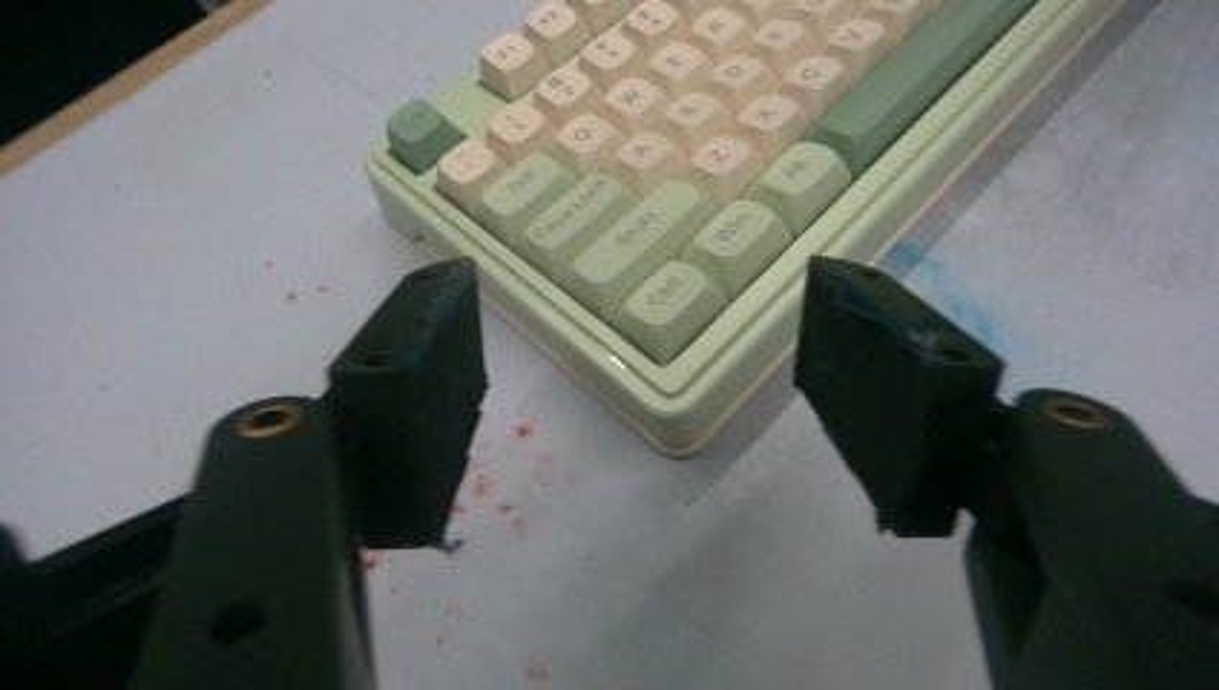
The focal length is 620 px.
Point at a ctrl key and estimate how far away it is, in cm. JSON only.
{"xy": [674, 306], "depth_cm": 13.9}
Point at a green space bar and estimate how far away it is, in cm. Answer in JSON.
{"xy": [866, 122], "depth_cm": 15.6}
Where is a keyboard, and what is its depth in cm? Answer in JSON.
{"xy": [671, 145], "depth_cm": 16.6}
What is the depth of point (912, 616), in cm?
12.1
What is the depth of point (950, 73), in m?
0.165
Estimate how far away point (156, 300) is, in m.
0.234
